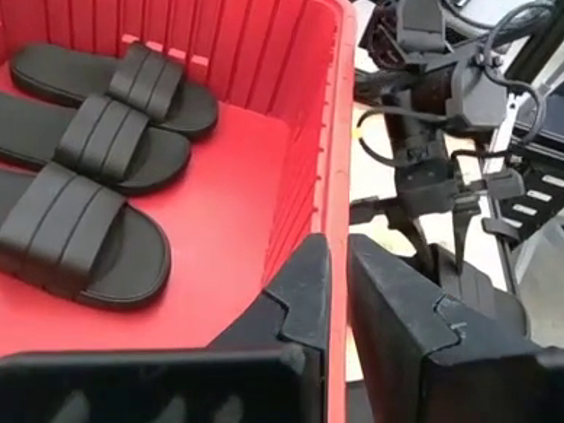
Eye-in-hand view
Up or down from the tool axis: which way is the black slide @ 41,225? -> down
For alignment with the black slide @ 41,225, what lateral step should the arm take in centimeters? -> left by 22.9
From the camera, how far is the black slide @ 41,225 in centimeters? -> 40.1
